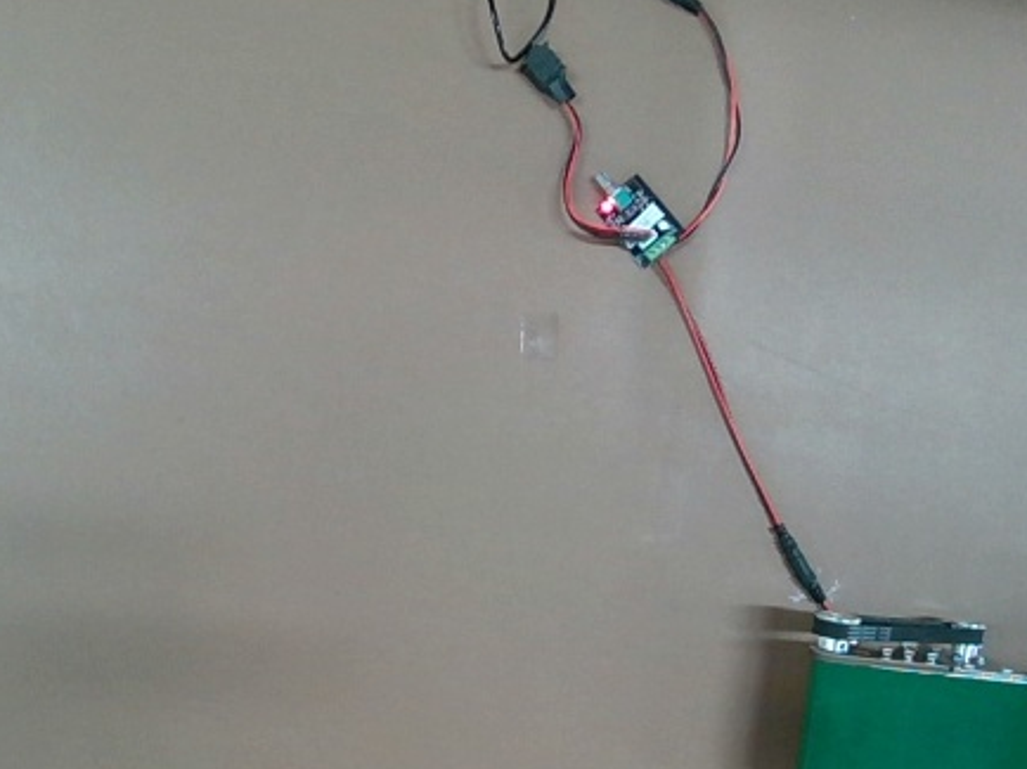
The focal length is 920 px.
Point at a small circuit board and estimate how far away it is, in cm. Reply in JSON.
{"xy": [630, 207], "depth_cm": 58.0}
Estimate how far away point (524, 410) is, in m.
0.596
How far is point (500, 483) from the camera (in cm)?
60.0
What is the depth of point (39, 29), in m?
0.559
